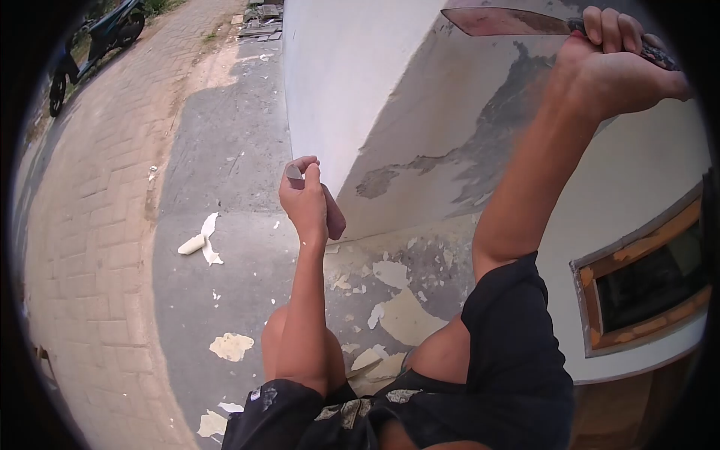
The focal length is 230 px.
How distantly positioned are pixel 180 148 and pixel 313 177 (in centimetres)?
93.9

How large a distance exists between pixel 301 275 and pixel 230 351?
486 mm

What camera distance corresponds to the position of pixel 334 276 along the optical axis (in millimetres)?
711

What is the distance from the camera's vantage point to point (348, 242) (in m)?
0.749

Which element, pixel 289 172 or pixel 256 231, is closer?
pixel 289 172

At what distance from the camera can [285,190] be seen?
301 mm

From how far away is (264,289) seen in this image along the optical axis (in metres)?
0.625

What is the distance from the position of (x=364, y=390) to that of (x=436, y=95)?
0.753 m

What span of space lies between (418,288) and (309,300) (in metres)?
0.544

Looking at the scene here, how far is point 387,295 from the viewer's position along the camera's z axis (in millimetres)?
726

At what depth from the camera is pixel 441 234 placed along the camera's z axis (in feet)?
2.876

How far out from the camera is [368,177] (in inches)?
15.67

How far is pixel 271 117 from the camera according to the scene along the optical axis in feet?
3.095

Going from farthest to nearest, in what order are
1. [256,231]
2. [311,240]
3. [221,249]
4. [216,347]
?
1. [256,231]
2. [221,249]
3. [216,347]
4. [311,240]

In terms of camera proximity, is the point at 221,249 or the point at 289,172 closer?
the point at 289,172

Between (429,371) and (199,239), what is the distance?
740mm

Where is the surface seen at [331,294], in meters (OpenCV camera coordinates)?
(-0.110, 0.212, 0.692)

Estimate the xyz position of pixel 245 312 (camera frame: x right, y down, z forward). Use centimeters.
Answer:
(-36.1, 25.7, 58.7)

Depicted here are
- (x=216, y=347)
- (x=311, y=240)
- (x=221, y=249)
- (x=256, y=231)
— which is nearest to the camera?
(x=311, y=240)

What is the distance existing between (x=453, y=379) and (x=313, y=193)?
1.246 ft

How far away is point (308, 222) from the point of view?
28.9 centimetres

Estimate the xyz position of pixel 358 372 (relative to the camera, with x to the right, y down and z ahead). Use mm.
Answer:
(-24, 436, 586)
